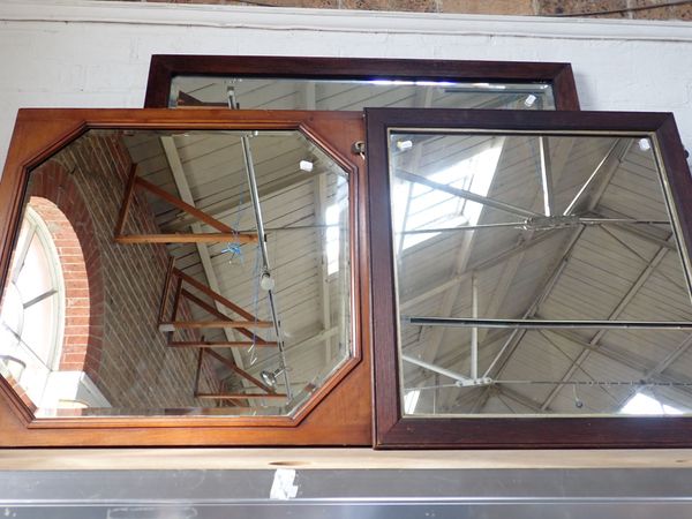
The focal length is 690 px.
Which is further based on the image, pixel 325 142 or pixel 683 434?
pixel 325 142

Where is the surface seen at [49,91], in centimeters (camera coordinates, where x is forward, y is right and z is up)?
(185, -80, 45)

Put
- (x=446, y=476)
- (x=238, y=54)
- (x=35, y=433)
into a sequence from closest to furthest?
(x=446, y=476)
(x=35, y=433)
(x=238, y=54)

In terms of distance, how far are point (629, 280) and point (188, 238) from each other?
1.30 meters

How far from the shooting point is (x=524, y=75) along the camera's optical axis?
1.92 m

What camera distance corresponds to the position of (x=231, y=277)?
7.21 feet

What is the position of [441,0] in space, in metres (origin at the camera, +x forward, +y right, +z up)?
(2.09, 0.29, 0.79)

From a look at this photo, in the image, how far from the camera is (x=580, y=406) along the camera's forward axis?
1.43m

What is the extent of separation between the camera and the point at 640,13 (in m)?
2.12

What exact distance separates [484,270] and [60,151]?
1098 millimetres

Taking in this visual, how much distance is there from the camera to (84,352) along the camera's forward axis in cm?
187

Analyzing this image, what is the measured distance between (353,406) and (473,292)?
1.73ft

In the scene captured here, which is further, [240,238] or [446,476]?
[240,238]

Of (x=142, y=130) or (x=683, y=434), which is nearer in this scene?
(x=683, y=434)

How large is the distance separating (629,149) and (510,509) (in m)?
1.10

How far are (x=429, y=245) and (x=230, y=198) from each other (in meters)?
0.70

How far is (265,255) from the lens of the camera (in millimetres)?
2146

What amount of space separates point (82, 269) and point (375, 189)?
96cm

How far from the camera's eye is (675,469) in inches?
40.0

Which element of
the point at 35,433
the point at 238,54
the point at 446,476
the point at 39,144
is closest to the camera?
the point at 446,476

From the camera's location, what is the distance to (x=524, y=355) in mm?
1629

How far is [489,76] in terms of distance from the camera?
191 centimetres

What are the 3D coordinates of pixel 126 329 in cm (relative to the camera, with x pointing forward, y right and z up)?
(216, -69, -22)
